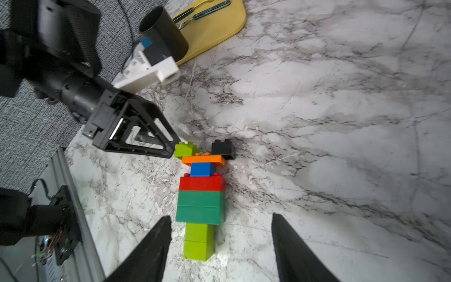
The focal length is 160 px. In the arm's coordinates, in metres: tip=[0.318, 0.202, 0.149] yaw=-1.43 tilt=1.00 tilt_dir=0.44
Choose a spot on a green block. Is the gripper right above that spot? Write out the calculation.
Green block: at (201, 195)
Going straight down, the gripper lands at: (265, 225)
Error right in the image ≈ -0.077 m
Error up in the image ≈ 0.033 m
Image right, in the arm's axes = (cos(yaw), sin(yaw)) = (cos(-1.43), sin(-1.43)) = (0.140, -0.990)
Image up, in the arm's axes = (-sin(yaw), cos(yaw)) = (0.990, 0.140)
Move = error right * image right + error up * image up = -0.077 * (0.140, -0.990) + 0.033 * (0.990, 0.140) = (0.022, 0.081) m
Goal = tip + move = (0.318, 0.202) + (0.022, 0.081) = (0.340, 0.283) m
Distance to move = sqrt(0.022^2 + 0.081^2) = 0.084 m
Lined up (within 0.02 m)? 0.084 >= 0.02, so no
